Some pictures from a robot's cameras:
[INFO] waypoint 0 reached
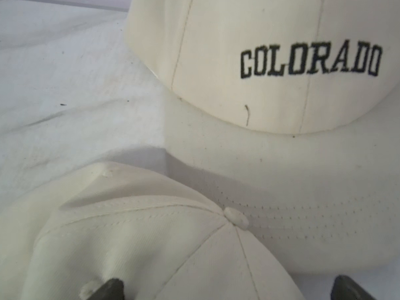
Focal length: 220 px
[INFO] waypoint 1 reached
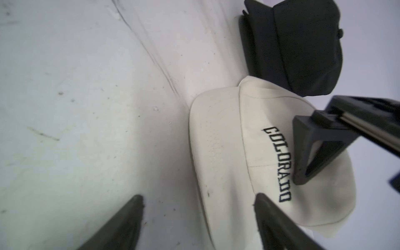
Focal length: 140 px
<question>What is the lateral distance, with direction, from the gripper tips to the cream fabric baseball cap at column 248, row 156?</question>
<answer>Should be 2.3 in right.</answer>
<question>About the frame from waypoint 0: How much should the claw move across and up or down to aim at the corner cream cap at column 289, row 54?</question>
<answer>Correction is 1.2 in right and 3.3 in up.</answer>
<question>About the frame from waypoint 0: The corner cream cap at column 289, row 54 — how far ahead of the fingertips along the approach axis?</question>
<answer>Roughly 2.4 in ahead of the tips.</answer>
